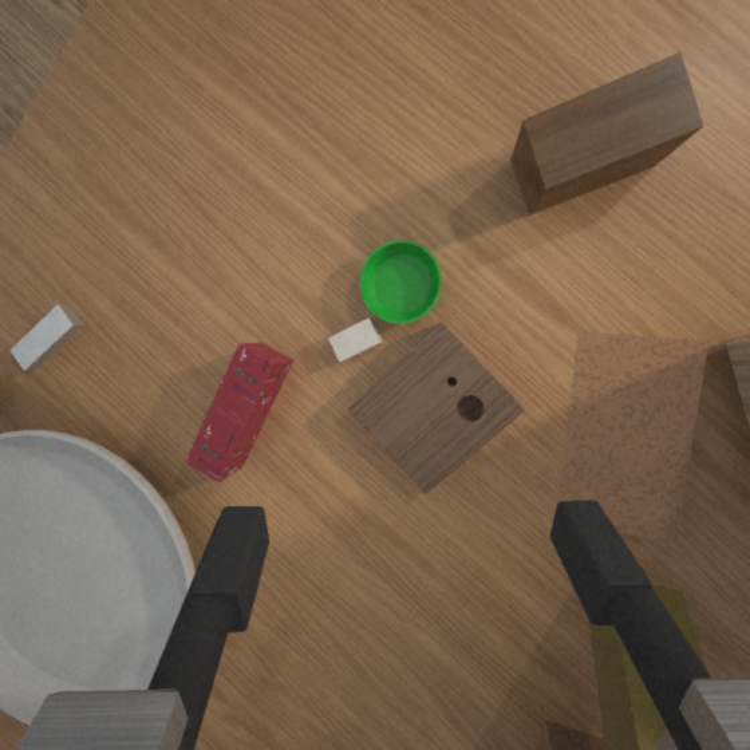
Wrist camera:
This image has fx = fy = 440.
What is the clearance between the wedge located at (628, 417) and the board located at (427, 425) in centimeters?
3 cm.

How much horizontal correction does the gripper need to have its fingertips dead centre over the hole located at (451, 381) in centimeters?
2 cm.

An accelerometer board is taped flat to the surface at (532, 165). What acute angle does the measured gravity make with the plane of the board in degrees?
2°.

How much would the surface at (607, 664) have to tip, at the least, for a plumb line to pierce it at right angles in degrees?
90°.

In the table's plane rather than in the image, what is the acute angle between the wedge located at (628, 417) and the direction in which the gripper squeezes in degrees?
85°.

